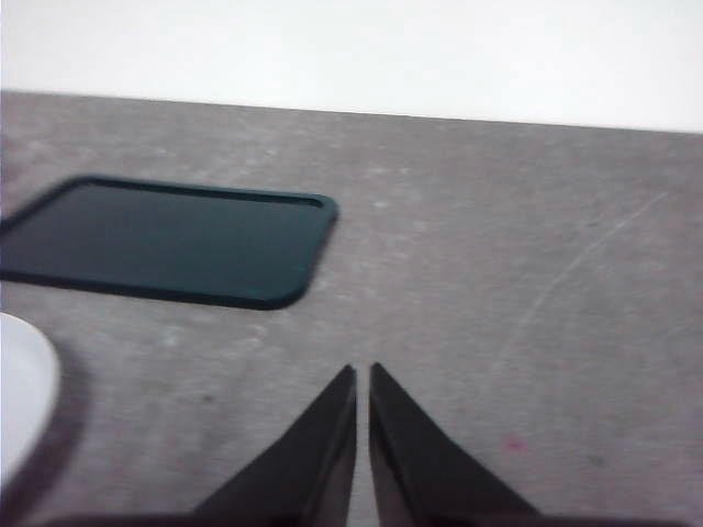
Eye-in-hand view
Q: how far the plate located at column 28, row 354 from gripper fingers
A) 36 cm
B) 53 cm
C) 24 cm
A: C) 24 cm
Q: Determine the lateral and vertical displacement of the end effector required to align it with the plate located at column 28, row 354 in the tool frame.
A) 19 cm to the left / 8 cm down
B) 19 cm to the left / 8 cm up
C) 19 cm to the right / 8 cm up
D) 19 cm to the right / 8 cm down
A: A) 19 cm to the left / 8 cm down
